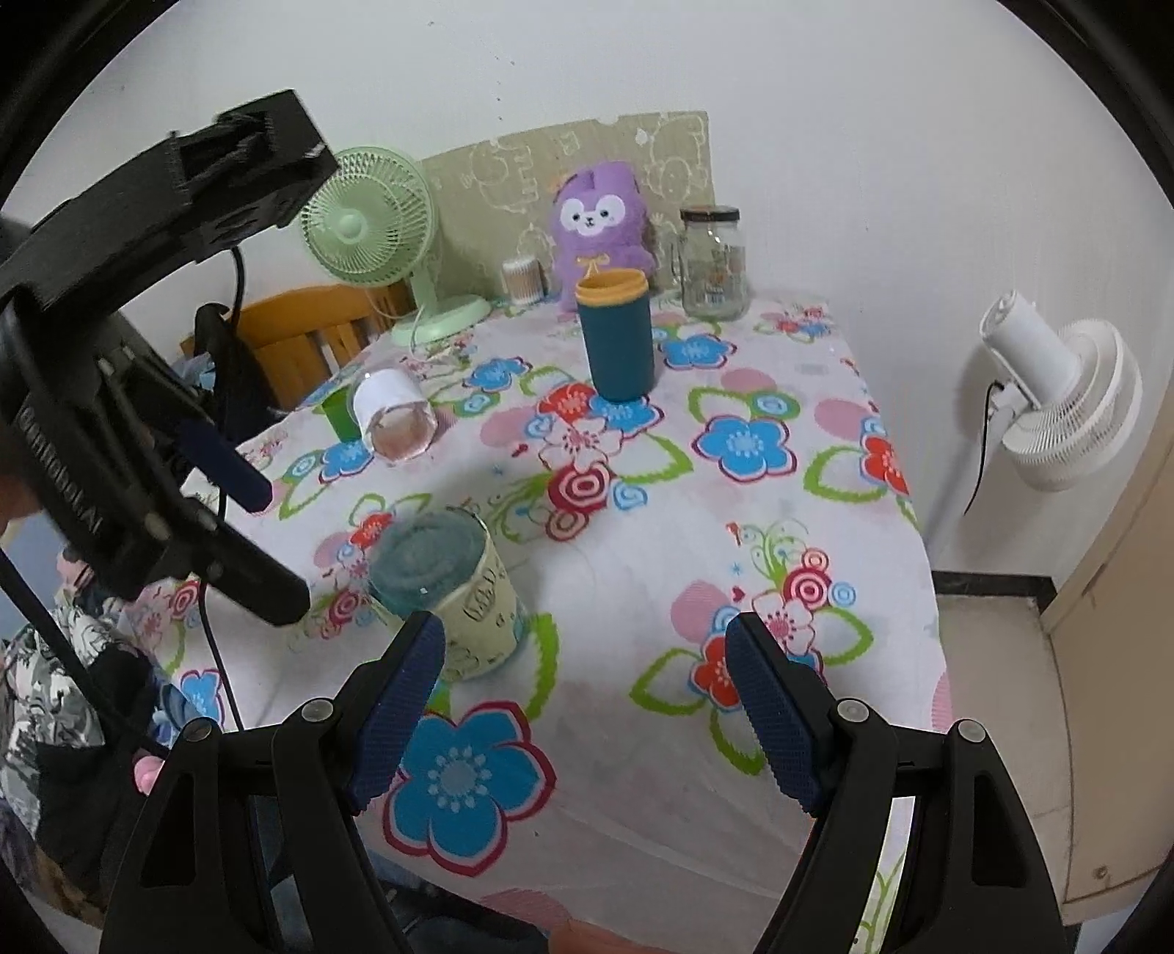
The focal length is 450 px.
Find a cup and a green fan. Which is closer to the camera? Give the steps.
Cup: at (613, 299), depth ≈ 32.8 cm
Green fan: at (368, 223), depth ≈ 45.3 cm
Compare the depths: 32.8 < 45.3
Answer: cup
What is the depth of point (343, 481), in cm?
37.8
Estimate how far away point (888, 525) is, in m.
0.244
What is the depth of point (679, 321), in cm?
52.4
